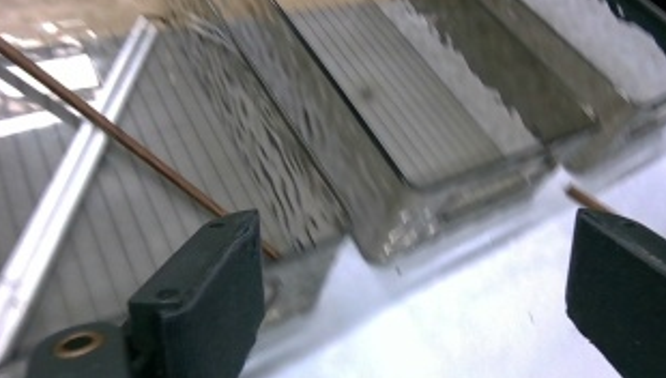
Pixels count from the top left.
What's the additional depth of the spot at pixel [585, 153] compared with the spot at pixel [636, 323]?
Approx. 11 inches.
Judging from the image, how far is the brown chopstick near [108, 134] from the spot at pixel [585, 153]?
Approx. 13 inches.
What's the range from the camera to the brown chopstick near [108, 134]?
Approx. 11 inches.
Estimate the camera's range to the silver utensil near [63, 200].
Approx. 10 inches.
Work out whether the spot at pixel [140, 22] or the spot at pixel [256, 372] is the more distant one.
The spot at pixel [140, 22].
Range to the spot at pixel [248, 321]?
Approx. 4 inches.
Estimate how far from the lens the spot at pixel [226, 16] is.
Approx. 14 inches.
